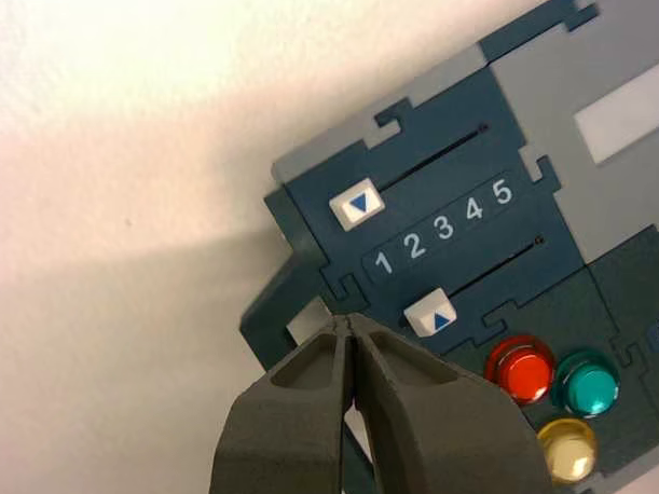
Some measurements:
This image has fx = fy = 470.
Give the 3D distance separating the spot at pixel (311, 286) and the top slider at (357, 204).

1.6 in

In the actual world, the spot at pixel (282, 72) is how far from the spot at pixel (86, 471)?

10.6 in

Work out how far the spot at pixel (282, 72) is from the camera's viewpoint.

10.6 in

What's the camera-distance offset of the spot at pixel (86, 471) beyond the spot at pixel (311, 286)?

3.3 in

Guess how far the top slider at (357, 204) is from the lens.

7.4 in

What's the camera's distance to the spot at pixel (538, 211)?

8.1 in

What's the depth to the spot at pixel (614, 152)?

8.2 in

how far the spot at pixel (614, 152) from the spot at pixel (607, 407)

4.6 in

